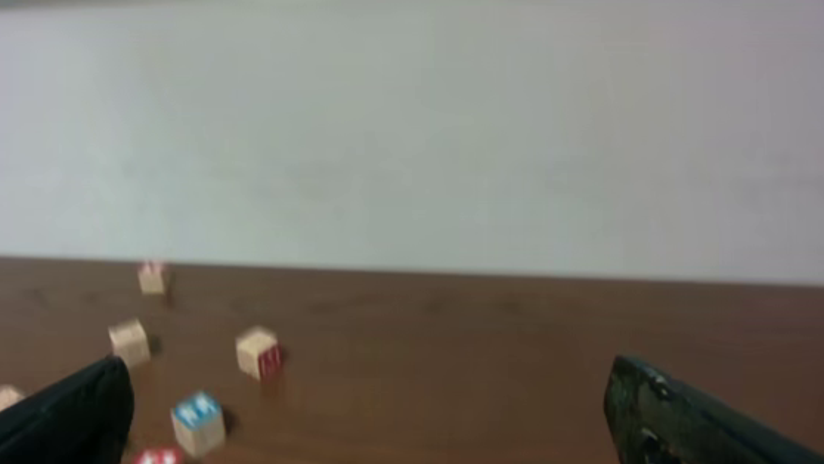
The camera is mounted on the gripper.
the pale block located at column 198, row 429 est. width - 1.6 in.
